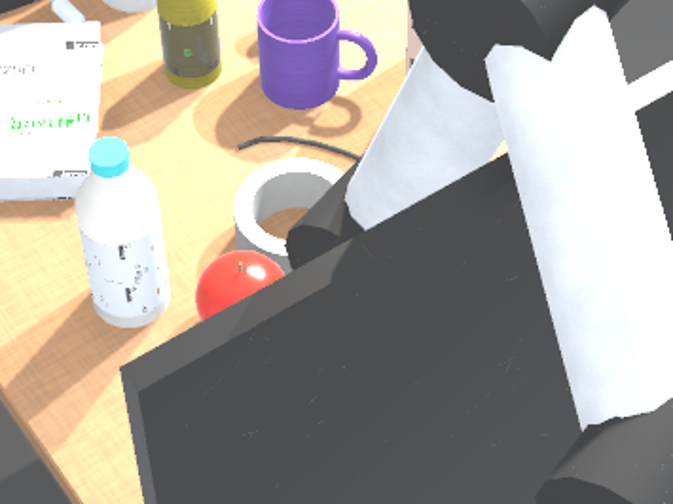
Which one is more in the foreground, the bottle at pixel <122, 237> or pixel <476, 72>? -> pixel <476, 72>
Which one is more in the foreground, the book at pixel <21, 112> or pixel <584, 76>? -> pixel <584, 76>
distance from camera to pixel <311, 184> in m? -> 1.51
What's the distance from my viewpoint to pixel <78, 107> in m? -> 1.57
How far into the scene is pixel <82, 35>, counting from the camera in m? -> 1.63
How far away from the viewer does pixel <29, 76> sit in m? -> 1.60
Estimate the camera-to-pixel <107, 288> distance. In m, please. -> 1.43
